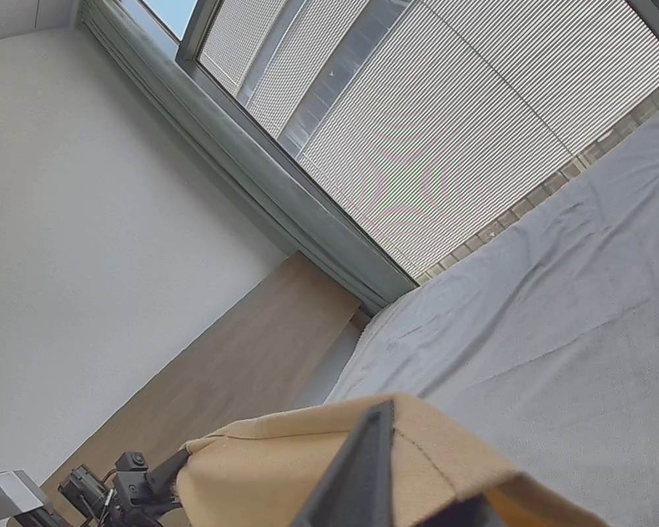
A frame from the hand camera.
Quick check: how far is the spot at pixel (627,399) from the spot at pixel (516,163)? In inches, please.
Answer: approx. 38.5in
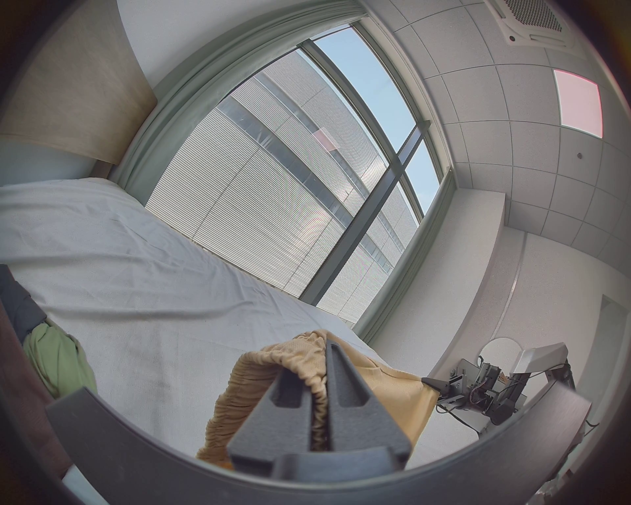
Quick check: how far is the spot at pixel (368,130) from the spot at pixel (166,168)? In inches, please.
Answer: approx. 64.5in
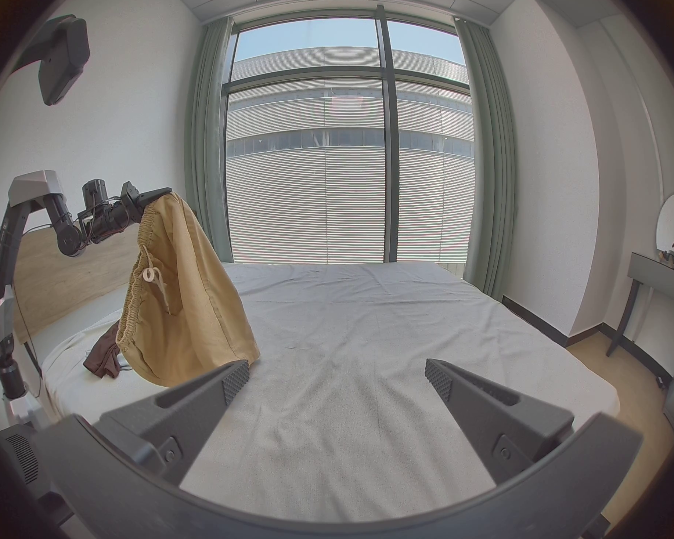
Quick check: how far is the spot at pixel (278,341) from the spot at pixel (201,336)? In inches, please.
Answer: approx. 11.7in
